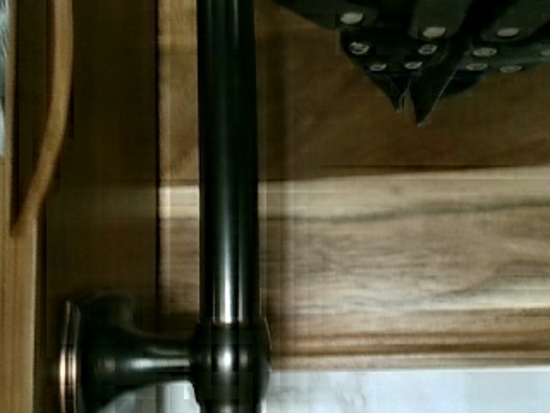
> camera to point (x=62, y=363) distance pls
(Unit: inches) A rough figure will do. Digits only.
7
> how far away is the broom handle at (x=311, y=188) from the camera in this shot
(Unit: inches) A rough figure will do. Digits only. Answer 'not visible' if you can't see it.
not visible
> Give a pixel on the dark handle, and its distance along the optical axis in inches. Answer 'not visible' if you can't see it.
(x=227, y=172), 8 inches
